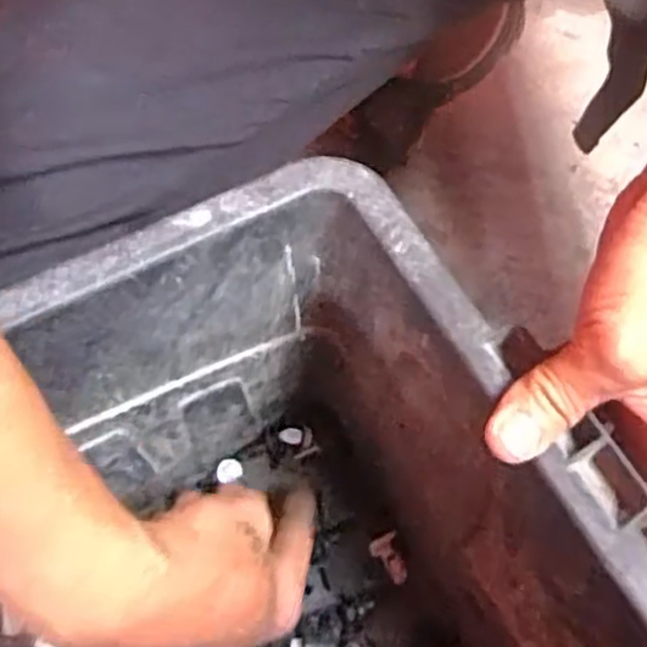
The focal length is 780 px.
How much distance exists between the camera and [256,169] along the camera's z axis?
0.372 m

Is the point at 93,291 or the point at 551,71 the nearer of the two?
the point at 93,291

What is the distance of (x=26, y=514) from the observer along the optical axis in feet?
0.980

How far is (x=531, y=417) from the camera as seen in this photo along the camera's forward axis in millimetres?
292

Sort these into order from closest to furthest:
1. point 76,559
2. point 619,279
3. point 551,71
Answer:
point 619,279, point 76,559, point 551,71

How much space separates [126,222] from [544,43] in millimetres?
508

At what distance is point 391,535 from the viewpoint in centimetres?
49.9

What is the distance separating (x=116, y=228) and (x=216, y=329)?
8.2 cm

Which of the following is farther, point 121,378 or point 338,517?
point 338,517

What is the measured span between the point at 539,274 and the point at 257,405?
9.75 inches

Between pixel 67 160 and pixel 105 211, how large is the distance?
27 mm

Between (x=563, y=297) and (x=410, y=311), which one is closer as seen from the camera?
(x=410, y=311)

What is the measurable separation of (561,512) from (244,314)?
185mm

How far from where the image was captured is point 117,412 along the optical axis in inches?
16.37

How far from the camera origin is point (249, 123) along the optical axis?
36.3 centimetres

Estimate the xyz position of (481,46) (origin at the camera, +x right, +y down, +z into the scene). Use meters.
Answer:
(0.123, -0.214, 0.562)

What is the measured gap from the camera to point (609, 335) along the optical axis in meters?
0.272

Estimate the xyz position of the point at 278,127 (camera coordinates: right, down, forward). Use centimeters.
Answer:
(-2.1, -9.8, 37.1)

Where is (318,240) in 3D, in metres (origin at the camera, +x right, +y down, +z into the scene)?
(-0.001, -0.043, 0.383)

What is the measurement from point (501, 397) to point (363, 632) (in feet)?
0.755

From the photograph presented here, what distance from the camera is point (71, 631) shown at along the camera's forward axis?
329 mm

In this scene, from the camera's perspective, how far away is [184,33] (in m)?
0.340

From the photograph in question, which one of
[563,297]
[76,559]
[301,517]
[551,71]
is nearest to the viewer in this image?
[76,559]
